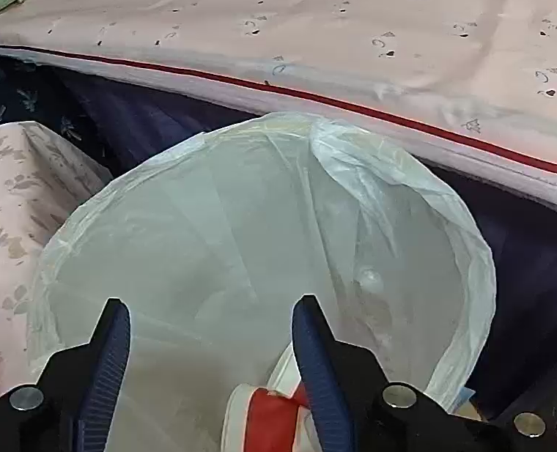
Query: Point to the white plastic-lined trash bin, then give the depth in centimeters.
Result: 465,235, 21 cm
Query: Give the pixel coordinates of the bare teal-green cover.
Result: I can't spot any bare teal-green cover.
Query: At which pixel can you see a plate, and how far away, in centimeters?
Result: I don't see a plate.
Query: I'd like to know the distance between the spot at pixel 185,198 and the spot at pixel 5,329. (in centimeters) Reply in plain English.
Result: The spot at pixel 5,329 lies at a distance from the spot at pixel 185,198 of about 16 cm.
